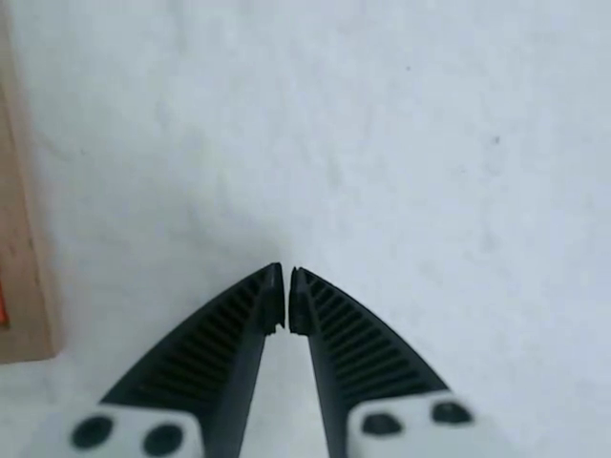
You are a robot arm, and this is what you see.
In this image, the depth of the spot at (591, 130) is roughly 129 millimeters.
The photo places the spot at (283, 334) at a depth of 130 millimeters.
As the crow flies, the spot at (405, 409) to the spot at (265, 383) is 64 millimeters.
